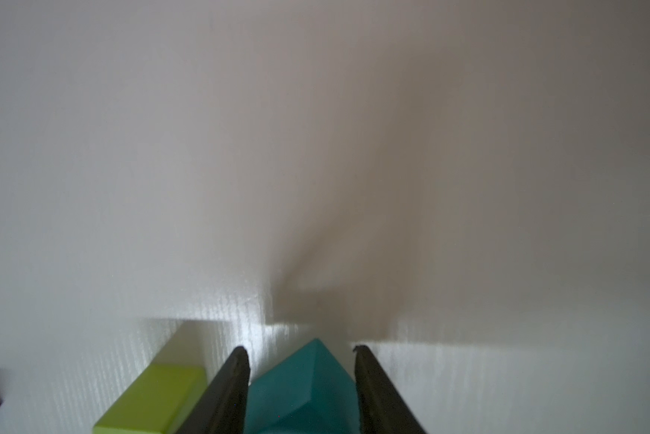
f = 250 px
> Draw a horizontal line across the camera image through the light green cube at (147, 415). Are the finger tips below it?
No.
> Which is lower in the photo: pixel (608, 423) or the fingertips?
In the photo, pixel (608, 423) appears lower than the fingertips.
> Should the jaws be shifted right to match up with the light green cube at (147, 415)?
No
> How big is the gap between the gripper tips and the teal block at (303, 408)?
Close to 0.7 in.
